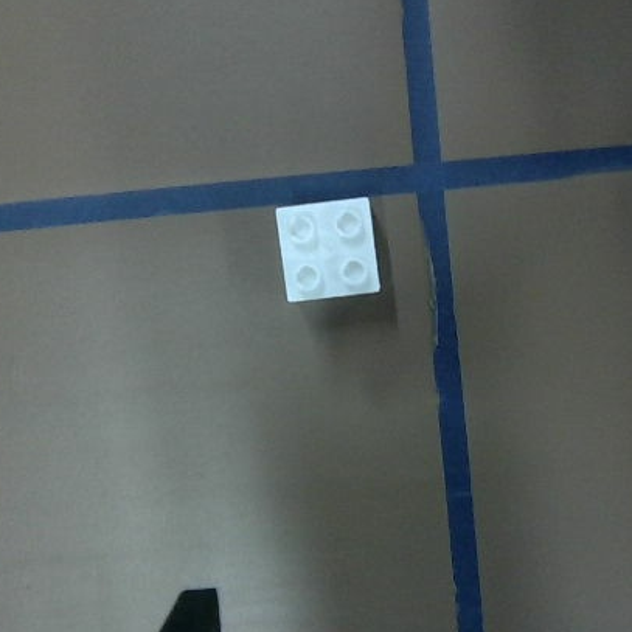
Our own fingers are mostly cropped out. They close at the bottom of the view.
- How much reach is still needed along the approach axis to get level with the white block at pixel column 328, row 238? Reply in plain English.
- For the fingertips to be even with the white block at pixel column 328, row 238, the arm must advance 9.4 cm.
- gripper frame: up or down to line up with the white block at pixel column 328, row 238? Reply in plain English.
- For pointing at the white block at pixel column 328, row 238, the required vertical shift in the gripper frame is up.
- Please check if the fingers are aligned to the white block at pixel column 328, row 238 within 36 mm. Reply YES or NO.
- NO
